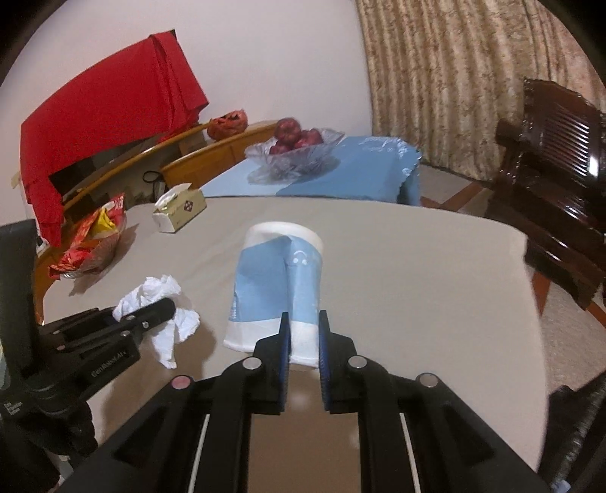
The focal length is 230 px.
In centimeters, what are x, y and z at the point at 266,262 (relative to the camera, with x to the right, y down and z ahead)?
(-2.1, 0.2, 12.9)

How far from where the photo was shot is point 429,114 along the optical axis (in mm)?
1528

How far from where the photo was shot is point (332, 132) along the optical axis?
22.73 inches

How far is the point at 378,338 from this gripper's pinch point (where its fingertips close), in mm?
111

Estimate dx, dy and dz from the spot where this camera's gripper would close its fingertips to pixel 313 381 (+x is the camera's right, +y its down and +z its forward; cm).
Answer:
(0.8, 7.2, 5.7)

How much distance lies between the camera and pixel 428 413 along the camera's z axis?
4.9cm

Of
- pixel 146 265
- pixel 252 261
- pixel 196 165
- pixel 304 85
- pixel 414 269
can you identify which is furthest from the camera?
pixel 304 85

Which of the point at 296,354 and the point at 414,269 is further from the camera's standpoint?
the point at 414,269

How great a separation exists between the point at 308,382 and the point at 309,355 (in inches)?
3.98

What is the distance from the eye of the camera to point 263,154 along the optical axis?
0.533 meters

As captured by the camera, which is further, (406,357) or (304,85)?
(304,85)

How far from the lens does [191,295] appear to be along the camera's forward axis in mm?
302

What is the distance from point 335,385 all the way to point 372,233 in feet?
0.947

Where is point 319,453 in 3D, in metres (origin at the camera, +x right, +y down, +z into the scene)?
(0.012, 0.151, 0.133)

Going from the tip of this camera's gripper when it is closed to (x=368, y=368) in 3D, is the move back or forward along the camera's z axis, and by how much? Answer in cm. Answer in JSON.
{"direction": "back", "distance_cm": 5.8}

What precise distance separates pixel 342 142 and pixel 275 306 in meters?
0.831

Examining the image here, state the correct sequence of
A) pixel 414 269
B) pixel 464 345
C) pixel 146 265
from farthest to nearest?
pixel 146 265, pixel 414 269, pixel 464 345

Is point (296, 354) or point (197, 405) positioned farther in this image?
point (296, 354)

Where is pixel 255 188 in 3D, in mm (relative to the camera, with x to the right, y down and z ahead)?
(-120, -174, 554)

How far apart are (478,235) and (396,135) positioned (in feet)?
7.056

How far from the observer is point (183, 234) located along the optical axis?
45.9 cm

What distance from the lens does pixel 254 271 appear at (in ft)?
0.429

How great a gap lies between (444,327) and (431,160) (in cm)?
214.0

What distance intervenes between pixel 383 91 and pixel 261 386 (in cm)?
252.7

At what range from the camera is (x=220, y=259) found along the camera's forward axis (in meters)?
0.355

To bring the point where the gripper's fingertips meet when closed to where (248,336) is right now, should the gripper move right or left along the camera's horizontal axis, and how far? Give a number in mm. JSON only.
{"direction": "left", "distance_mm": 33}

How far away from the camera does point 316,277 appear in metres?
0.126
